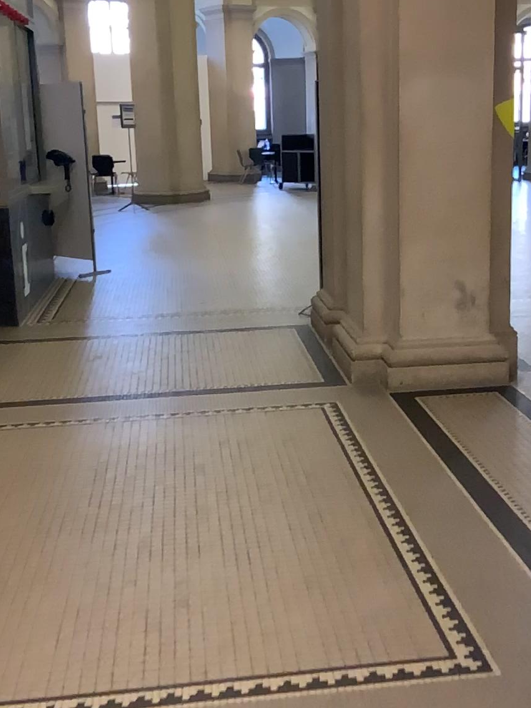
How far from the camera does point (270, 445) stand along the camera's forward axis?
15.4 ft

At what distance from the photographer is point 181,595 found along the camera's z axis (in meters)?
3.31

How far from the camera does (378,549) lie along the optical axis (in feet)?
11.8

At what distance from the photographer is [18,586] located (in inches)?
135

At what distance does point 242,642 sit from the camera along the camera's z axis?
9.87ft

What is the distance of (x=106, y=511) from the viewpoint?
159 inches

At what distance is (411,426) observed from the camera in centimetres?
491
